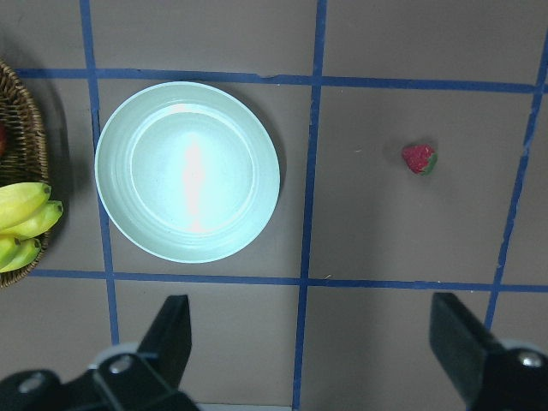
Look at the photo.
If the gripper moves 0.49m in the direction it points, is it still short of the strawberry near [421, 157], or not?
no
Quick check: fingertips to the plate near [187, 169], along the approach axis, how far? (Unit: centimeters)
approx. 29.3cm
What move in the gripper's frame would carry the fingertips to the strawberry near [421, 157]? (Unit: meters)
right by 0.131m / up by 0.032m / forward by 0.278m
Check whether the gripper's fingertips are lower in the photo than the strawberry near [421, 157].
yes
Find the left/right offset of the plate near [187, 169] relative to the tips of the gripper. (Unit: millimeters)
left by 122mm
